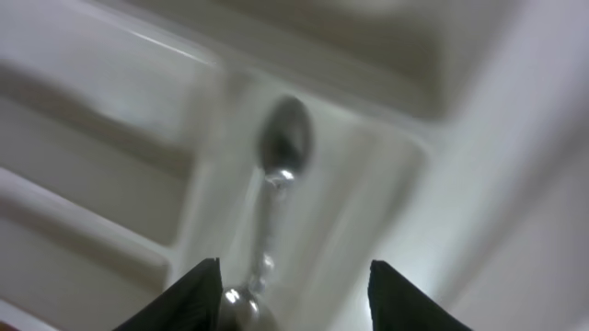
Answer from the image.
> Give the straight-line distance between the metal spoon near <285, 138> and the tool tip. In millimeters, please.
85
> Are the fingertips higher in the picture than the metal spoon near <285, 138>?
no
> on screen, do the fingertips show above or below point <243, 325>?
above
